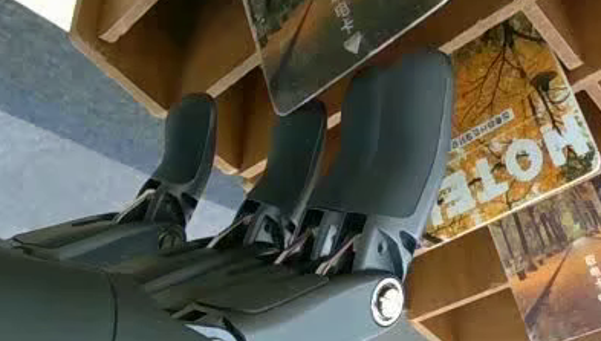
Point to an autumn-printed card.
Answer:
(343, 6)

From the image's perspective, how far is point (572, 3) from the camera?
16.1 cm

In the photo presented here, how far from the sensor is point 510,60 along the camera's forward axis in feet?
0.53

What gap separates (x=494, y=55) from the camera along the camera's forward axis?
0.534 feet

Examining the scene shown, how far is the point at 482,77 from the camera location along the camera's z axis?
165 millimetres
